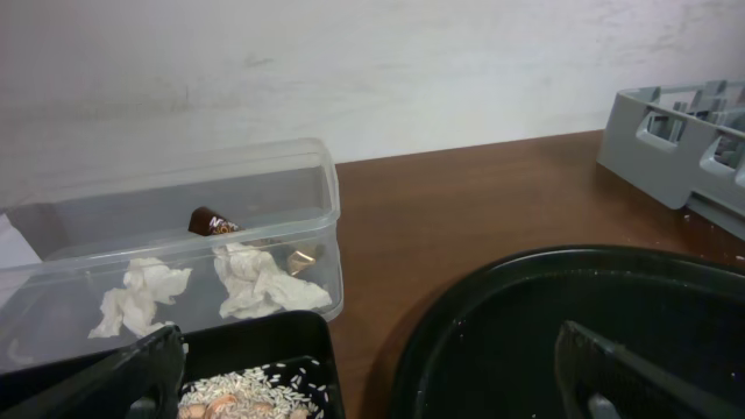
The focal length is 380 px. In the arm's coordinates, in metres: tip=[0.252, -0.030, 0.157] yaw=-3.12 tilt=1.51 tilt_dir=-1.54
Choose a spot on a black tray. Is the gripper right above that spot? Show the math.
Black tray: pixel (658, 298)
Spot straight below the gripper: below the picture
Error right in the picture ≈ 0.237 m
Error up in the picture ≈ 0.179 m
Picture right, in the arm's axes = (cos(yaw), sin(yaw)) = (cos(-3.12), sin(-3.12)) = (-1.000, -0.022)
Picture up, in the arm's axes = (-sin(yaw), cos(yaw)) = (0.022, -1.000)
Move = error right * picture right + error up * picture up = 0.237 * (-1.000, -0.022) + 0.179 * (0.022, -1.000) = (-0.233, -0.184) m
Target = tip + move = (0.252, -0.030) + (-0.233, -0.184) = (0.019, -0.214) m
Length of the move = sqrt((-0.233)^2 + (-0.184)^2) = 0.297 m
Lined up (within 0.02 m)? 0.297 >= 0.02, so no
